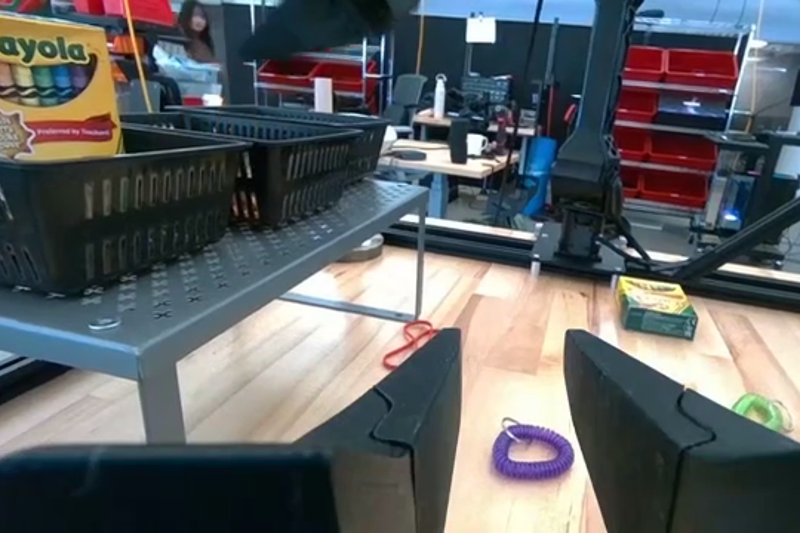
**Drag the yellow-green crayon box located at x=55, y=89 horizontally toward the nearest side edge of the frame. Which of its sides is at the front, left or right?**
Left

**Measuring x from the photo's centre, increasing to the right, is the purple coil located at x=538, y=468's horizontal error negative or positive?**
Positive

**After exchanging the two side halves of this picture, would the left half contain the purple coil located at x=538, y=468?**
Yes

